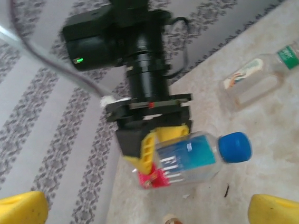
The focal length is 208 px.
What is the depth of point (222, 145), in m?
0.210
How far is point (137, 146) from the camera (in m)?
0.242
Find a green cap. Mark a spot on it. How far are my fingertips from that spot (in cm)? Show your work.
Where the fingertips would meet: at (148, 203), depth: about 9.4 cm
Green cap: at (288, 57), depth: about 34.2 cm
Ahead = object depth - fingertip depth = 34.2 - 9.4 = 24.8 cm
Right of the fingertips: about 23.7 cm
Down from the fingertips: about -15.2 cm
Total distance = sqrt(ahead^2 + right^2 + down^2) = sqrt(24.8^2 + 23.7^2 + (-15.2)^2) = 37.5 cm
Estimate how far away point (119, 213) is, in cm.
59.9
